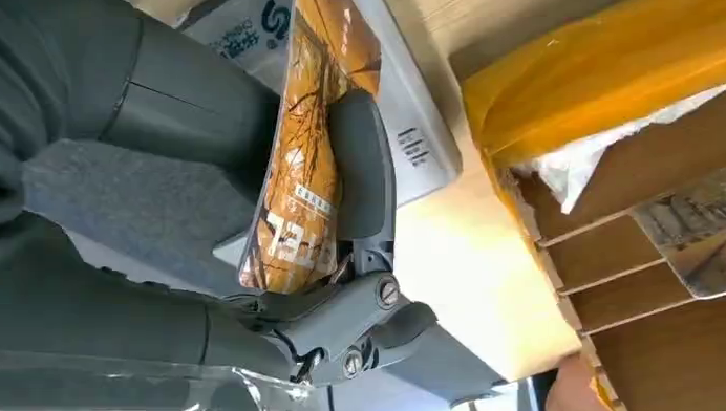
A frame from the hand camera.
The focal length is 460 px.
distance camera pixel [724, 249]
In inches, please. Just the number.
5.0
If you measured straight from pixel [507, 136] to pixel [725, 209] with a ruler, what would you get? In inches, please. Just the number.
2.6
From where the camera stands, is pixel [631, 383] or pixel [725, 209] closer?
pixel [725, 209]
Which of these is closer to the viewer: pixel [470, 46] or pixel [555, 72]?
pixel [555, 72]
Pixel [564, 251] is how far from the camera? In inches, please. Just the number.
7.1
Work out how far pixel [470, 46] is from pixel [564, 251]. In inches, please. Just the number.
3.5
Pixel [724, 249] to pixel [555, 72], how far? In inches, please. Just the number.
2.9
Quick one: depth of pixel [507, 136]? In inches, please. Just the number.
6.3
